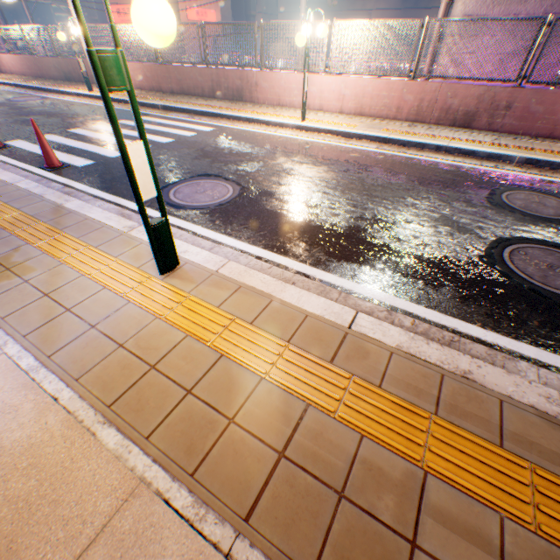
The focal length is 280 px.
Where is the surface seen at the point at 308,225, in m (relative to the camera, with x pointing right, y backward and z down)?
(0.40, -3.94, -0.77)

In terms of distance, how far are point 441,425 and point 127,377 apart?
200cm

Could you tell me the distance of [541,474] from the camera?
1.47m

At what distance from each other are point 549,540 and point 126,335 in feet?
8.76

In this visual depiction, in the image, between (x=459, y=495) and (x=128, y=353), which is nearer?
(x=459, y=495)

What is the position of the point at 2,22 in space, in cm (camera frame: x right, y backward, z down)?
(-1925, -1941, -1786)

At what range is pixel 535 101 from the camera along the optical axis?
6.73 metres

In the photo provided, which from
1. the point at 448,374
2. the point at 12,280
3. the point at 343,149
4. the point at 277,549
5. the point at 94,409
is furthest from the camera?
the point at 343,149

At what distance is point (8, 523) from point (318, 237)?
3.41 metres

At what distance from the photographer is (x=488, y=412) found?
5.68ft

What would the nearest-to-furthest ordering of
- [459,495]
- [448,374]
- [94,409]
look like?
[459,495] → [94,409] → [448,374]

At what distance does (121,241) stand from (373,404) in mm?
2998

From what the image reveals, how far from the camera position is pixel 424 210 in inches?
172

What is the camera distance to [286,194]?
15.5ft

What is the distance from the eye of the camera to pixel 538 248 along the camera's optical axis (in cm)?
356

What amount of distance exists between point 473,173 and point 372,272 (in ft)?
14.4

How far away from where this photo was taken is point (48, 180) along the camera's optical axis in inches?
197

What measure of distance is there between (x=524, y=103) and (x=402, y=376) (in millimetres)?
8674

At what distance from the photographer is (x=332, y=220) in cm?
405

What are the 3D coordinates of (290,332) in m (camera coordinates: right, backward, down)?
(0.09, -2.19, 0.41)

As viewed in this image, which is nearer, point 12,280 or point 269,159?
point 12,280

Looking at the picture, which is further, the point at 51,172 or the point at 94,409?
the point at 51,172

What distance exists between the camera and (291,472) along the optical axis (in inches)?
57.8
